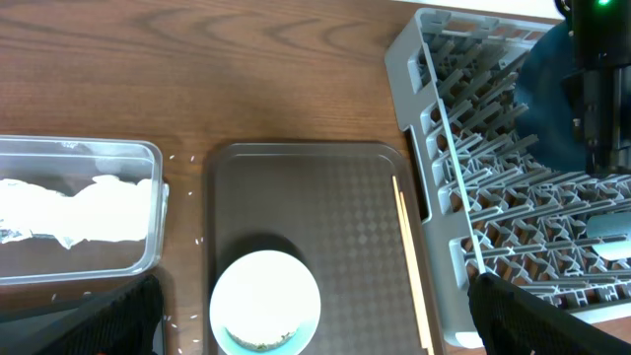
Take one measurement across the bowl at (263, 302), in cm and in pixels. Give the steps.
Real span: about 12.1 cm
Opposite edges: (210, 302), (320, 302)
Span in pixels = 320 - 210 = 110 px
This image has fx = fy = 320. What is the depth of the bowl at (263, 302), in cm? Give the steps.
Distance from the camera = focal length * real span / span in pixels = 320 * 12.1 / 110 = 35.2 cm
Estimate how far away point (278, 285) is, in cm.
37.9
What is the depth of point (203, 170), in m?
0.43
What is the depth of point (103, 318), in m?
0.07
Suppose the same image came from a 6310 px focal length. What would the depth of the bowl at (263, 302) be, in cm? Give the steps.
Distance from the camera = focal length * real span / span in pixels = 6310 * 12.1 / 110 = 694.1 cm
